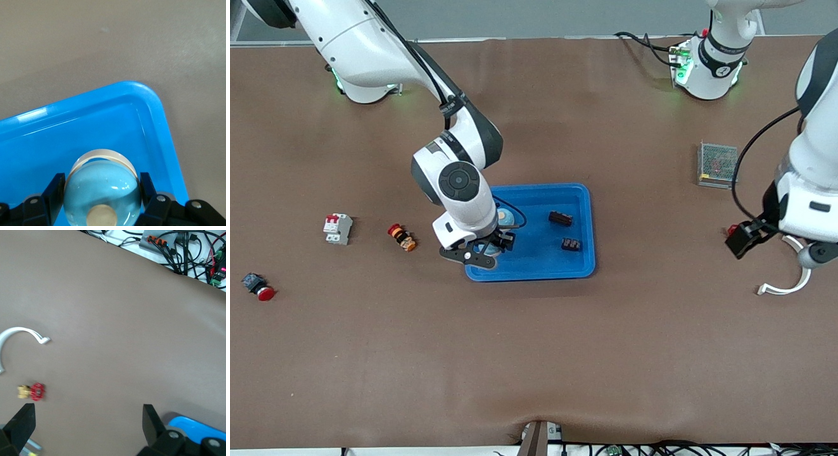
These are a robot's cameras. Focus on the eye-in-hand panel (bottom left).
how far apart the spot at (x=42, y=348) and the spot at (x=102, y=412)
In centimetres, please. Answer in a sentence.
The 3D distance between the spot at (x=42, y=348) and the spot at (x=102, y=412) comes to 26.5 centimetres.
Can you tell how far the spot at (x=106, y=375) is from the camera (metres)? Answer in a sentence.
From where the picture was taken, the spot at (x=106, y=375) is about 0.547 metres away.
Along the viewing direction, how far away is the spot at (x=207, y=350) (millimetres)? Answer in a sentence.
The spot at (x=207, y=350) is at a depth of 557 millimetres.
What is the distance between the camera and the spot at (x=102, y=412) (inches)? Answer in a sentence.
The spot at (x=102, y=412) sits 21.4 inches from the camera.
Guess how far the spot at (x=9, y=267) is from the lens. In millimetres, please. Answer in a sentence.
The range from the camera to the spot at (x=9, y=267) is 554 millimetres.
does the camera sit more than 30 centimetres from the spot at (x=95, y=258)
yes
